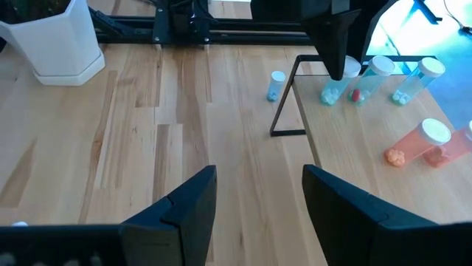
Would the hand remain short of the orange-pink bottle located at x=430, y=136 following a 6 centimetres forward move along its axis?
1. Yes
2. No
1
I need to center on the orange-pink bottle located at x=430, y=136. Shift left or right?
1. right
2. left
1
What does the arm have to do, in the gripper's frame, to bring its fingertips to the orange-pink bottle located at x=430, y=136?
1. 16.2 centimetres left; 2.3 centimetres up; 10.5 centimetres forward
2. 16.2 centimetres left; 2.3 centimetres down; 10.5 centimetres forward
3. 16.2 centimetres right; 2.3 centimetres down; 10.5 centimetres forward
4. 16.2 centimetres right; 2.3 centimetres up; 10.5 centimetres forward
3
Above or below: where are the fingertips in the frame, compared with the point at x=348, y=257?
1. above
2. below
1
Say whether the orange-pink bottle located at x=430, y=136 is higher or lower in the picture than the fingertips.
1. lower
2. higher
2
